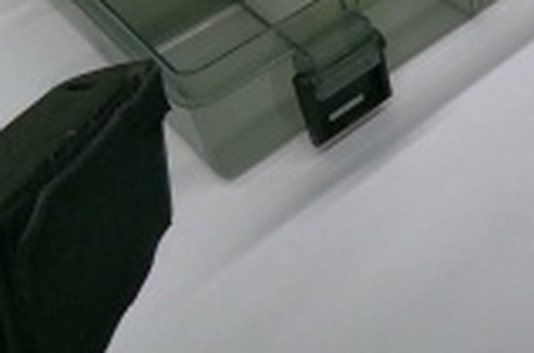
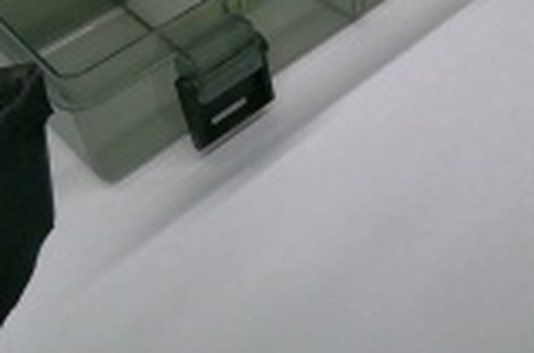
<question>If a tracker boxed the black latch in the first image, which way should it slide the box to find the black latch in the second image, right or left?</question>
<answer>left</answer>
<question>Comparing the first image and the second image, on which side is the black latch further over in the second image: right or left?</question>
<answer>left</answer>
